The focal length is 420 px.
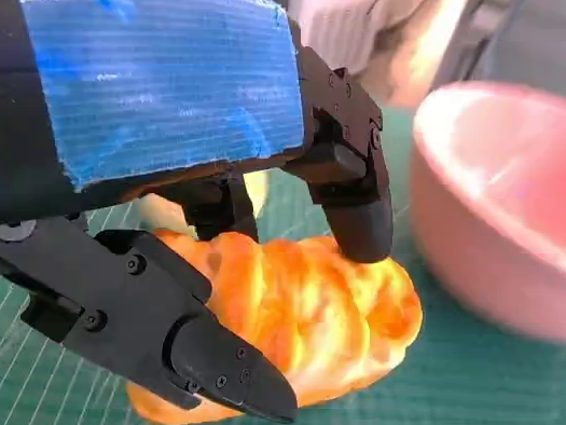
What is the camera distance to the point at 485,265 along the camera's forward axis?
0.680 ft

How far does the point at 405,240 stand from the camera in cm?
31.6

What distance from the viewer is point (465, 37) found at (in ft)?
3.47

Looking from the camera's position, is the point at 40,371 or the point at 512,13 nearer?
the point at 40,371

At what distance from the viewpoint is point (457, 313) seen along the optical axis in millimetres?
270

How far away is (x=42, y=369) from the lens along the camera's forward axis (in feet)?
0.67

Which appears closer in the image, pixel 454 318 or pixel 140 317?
pixel 140 317

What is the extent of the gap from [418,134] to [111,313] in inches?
7.97

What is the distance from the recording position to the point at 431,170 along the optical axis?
8.56 inches

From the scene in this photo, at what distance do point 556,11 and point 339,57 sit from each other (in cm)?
117.4

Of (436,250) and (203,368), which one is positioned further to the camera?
(436,250)

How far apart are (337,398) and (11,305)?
0.18 metres

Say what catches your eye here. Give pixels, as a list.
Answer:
- loaf [316,321]

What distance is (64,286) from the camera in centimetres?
7.5

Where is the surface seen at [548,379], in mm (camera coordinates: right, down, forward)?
(160, 100, 243)

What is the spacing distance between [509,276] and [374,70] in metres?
2.08

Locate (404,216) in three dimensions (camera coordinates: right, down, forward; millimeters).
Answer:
(98, 3, 337)

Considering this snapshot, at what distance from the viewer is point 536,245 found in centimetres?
18.2
